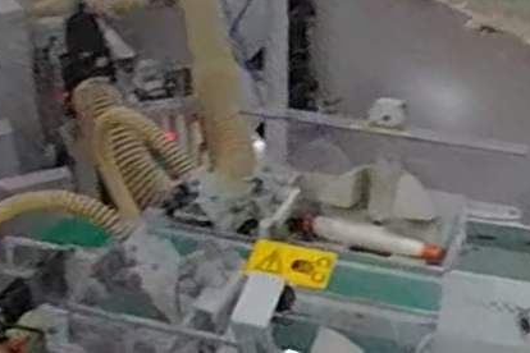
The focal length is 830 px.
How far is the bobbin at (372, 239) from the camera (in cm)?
118.1
